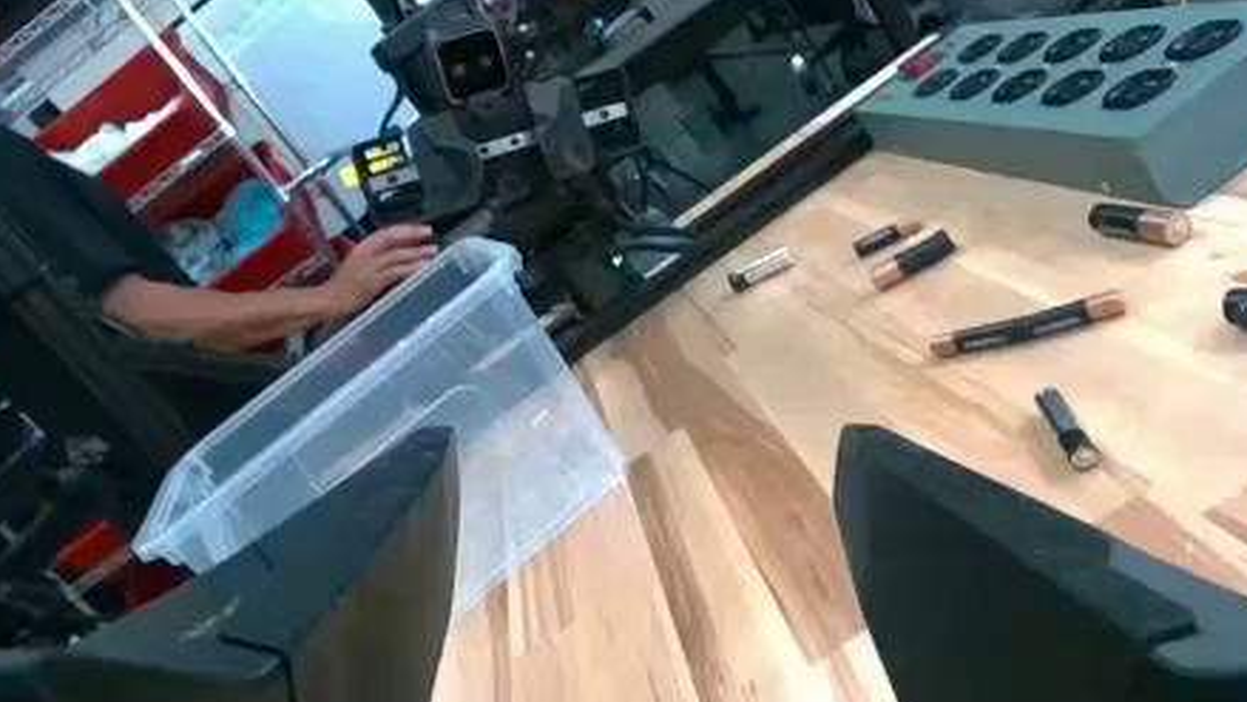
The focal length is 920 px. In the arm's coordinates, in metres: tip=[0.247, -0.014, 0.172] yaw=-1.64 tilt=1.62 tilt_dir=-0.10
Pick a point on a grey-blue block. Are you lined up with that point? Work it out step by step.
Grey-blue block: at (1129, 103)
Spot straight below the gripper: below the picture
Gap right in the picture: about 0.224 m
Gap up in the picture: about 0.361 m
Picture right, in the arm's axes = (cos(yaw), sin(yaw)) = (cos(-1.64), sin(-1.64)) = (-0.069, -0.998)
Picture up, in the arm's axes = (-sin(yaw), cos(yaw)) = (0.998, -0.069)
Move = gap right * picture right + gap up * picture up = 0.224 * (-0.069, -0.998) + 0.361 * (0.998, -0.069) = (0.345, -0.248) m
New position = tip + move = (0.247, -0.014) + (0.345, -0.248) = (0.592, -0.262) m
Length of the move = sqrt(0.345^2 + (-0.248)^2) = 0.425 m
Lined up (within 0.02 m)? 0.425 >= 0.02, so no
